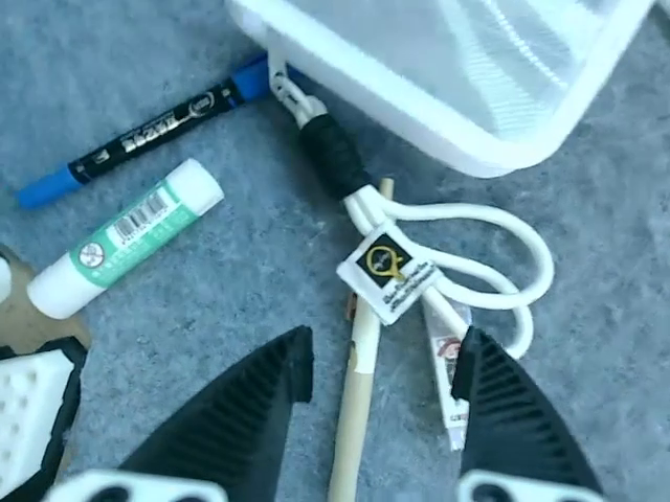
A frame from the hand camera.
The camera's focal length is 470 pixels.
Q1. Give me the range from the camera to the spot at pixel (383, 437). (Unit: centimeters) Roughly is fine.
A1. It's about 19 centimeters away.

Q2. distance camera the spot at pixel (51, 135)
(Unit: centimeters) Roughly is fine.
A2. 20 centimeters, roughly.

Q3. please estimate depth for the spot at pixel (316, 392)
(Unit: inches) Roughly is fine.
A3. 8 inches.

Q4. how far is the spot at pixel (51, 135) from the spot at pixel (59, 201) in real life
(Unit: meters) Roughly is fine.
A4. Just about 0.03 meters.

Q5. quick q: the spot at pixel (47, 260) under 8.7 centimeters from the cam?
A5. no

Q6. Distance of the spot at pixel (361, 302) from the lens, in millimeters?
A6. I'd say 184 millimeters.

